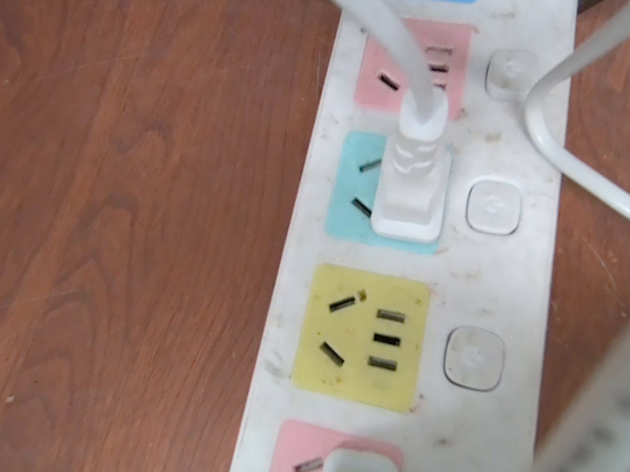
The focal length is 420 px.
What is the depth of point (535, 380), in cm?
11.0
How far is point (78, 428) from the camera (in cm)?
14.9
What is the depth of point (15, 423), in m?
0.15
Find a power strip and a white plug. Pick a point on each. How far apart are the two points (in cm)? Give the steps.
Power strip: at (429, 399), depth ≈ 11.2 cm
White plug: at (416, 160), depth ≈ 11.0 cm
Offset across the image ≈ 5.8 cm
Depth offset = 11.2 − 11.0 = 0.2 cm
Distance = √(offset across the image² + depth offset²) = √(5.8² + 0.2²) = 5.8 cm
